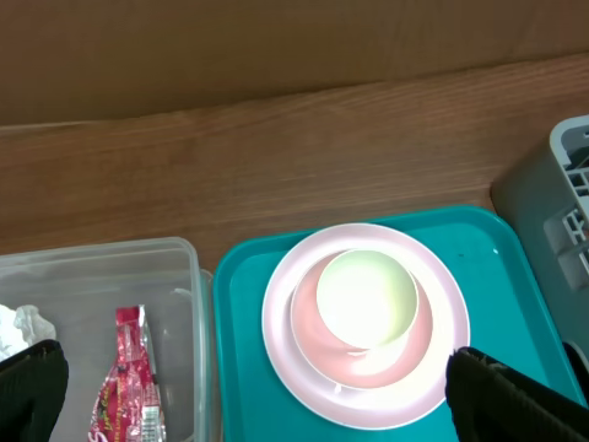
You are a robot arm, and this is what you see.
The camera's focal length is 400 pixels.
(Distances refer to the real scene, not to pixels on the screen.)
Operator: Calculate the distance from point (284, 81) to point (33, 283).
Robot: 36.6 centimeters
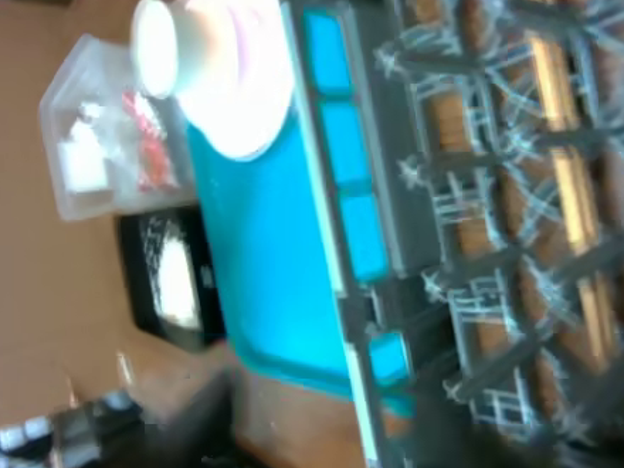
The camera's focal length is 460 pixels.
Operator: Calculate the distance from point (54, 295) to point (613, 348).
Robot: 98.1 centimeters
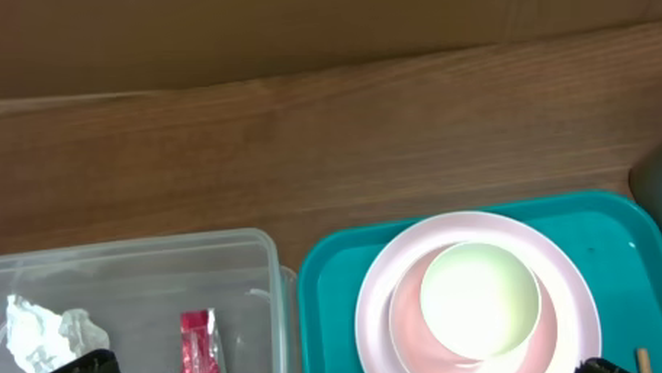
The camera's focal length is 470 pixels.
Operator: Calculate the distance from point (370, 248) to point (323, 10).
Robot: 22.8 centimeters
